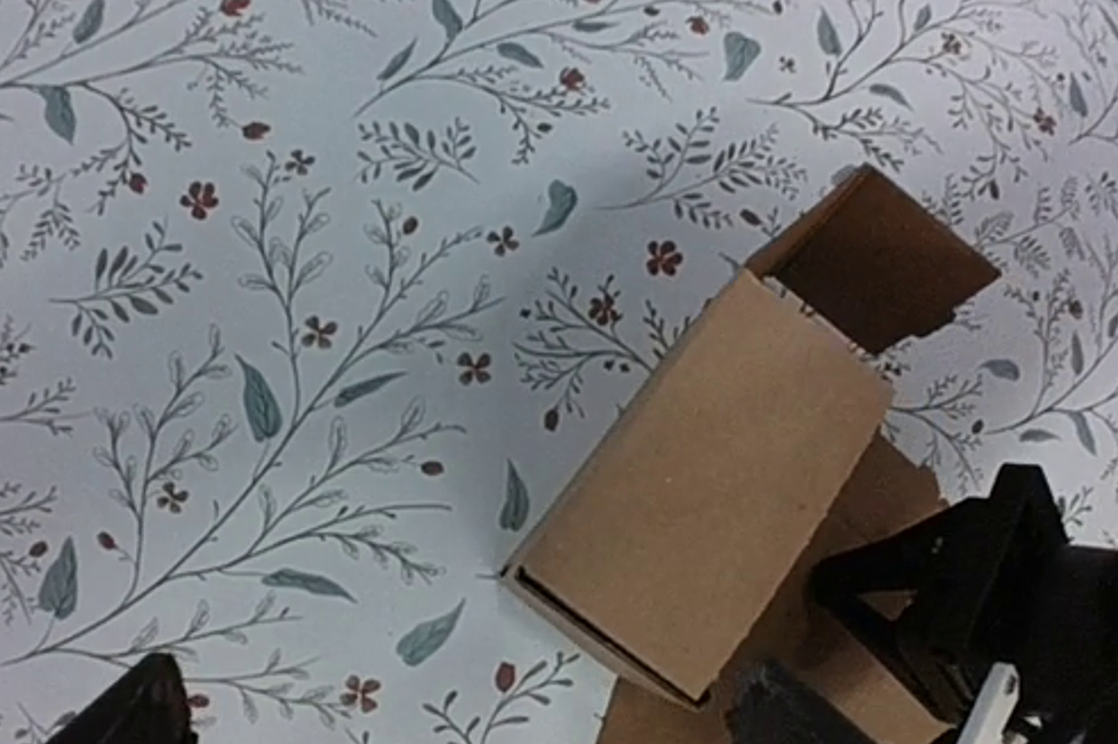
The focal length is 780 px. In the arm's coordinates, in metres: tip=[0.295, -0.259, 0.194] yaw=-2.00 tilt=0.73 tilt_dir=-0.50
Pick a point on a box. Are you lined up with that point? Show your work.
Box: at (745, 469)
Going straight down, the gripper lands at: (427, 597)
Offset right in the picture: about 0.081 m
Offset up in the picture: about 0.038 m
Picture right, in the arm's axes = (cos(yaw), sin(yaw)) = (cos(-2.00), sin(-2.00)) = (-0.416, -0.909)
Picture up, in the arm's axes = (-sin(yaw), cos(yaw)) = (0.909, -0.416)
Move = offset right * picture right + offset up * picture up = 0.081 * (-0.416, -0.909) + 0.038 * (0.909, -0.416) = (0.001, -0.089) m
Target = tip + move = (0.295, -0.259) + (0.001, -0.089) = (0.296, -0.348) m
Distance to move = sqrt(0.001^2 + (-0.089)^2) = 0.089 m
Lined up (within 0.02 m)? 0.089 >= 0.02, so no
